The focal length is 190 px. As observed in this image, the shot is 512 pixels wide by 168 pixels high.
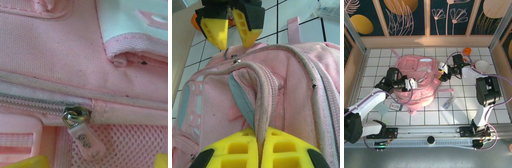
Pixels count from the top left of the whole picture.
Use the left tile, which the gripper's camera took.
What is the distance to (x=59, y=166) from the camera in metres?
0.10

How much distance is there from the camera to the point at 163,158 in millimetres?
78

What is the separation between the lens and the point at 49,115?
10.1cm

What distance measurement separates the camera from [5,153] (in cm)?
9.9

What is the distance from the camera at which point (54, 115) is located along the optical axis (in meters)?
0.10

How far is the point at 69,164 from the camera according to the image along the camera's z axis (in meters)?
0.11

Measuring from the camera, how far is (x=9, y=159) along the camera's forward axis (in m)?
0.10
